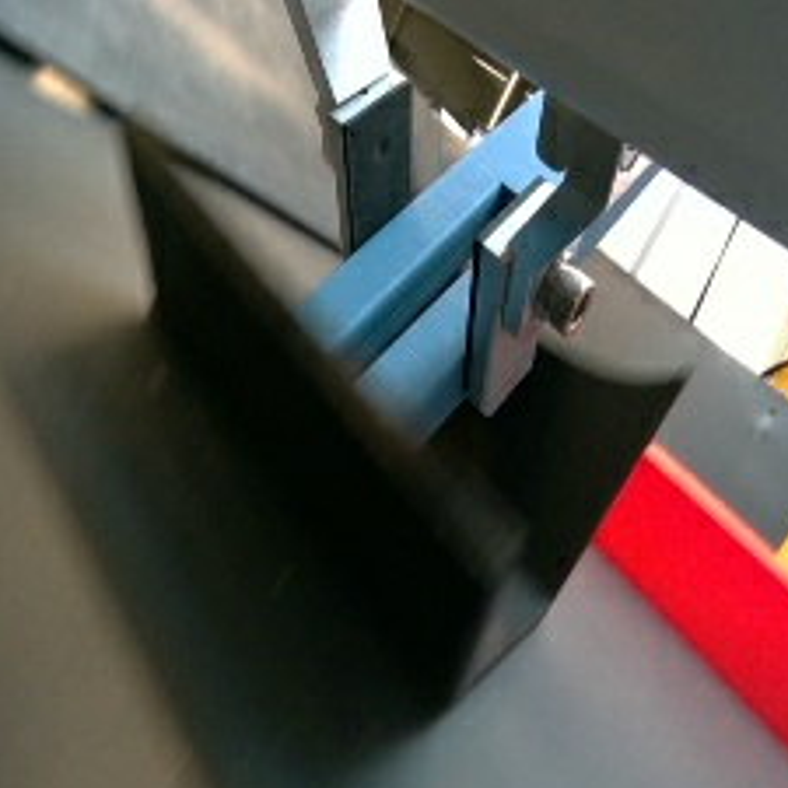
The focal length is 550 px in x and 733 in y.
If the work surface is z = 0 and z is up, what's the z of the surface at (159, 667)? ~0 in
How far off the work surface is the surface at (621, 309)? ~4 in
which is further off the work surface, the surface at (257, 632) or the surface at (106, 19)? The surface at (106, 19)
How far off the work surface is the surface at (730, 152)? ~3 in
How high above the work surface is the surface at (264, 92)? ~2 in
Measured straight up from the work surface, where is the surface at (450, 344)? ~2 in
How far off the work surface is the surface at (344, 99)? ~3 in
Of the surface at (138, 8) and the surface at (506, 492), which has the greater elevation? The surface at (138, 8)
